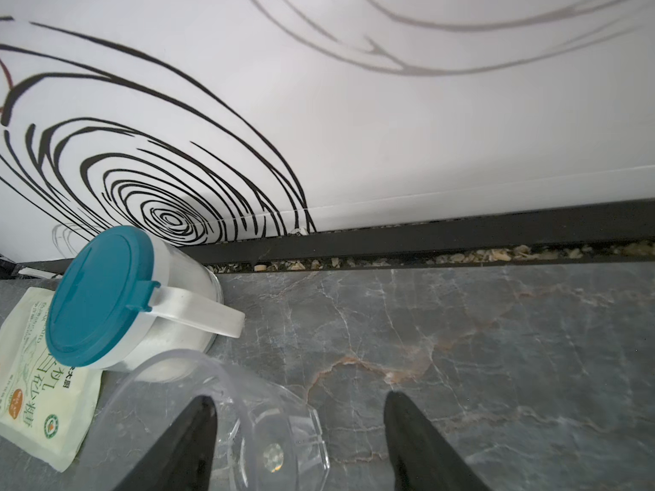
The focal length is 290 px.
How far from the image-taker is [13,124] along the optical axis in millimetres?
187

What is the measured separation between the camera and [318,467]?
0.16 metres

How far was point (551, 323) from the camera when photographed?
15.2 cm

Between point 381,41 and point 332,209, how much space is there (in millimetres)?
116

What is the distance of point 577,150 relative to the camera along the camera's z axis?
0.515 ft

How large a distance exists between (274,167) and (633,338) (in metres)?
0.20

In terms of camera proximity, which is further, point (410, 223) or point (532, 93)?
point (410, 223)

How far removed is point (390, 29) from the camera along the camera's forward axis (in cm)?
11.9

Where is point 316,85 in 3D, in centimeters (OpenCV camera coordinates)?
(-0.6, -7.5, 14.3)

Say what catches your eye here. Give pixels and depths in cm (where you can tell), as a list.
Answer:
- clear glass [275,432]
- lidded mug [98,295]: 15.7 cm

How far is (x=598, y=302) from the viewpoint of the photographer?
0.490 feet

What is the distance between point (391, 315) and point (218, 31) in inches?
6.52

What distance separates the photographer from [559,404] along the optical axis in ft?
0.46

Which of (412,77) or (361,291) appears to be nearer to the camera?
(412,77)

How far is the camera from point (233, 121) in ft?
0.55

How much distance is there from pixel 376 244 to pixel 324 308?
0.203 feet

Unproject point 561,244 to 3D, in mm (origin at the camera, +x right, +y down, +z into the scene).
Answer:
(134, -1, 182)

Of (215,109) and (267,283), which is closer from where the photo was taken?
(215,109)
